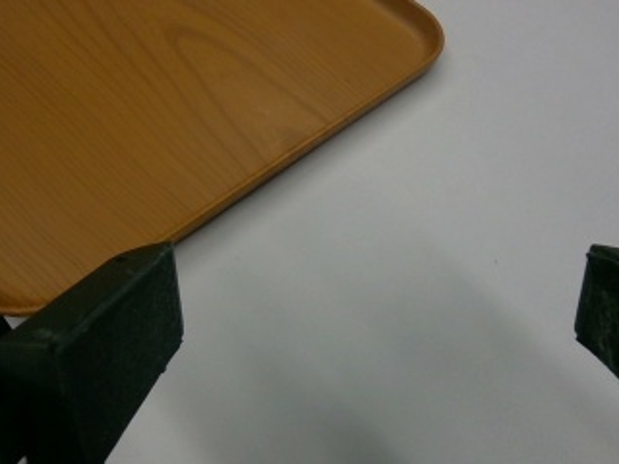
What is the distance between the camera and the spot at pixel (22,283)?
~170 mm.
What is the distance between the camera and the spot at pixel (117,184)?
~193 mm.
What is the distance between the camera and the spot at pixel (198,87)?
~222 mm.
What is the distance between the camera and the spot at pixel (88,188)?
~192 mm.
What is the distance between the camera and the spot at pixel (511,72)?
~245 mm.
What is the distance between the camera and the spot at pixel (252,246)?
~184 mm.
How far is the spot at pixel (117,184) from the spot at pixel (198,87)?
~67 mm.
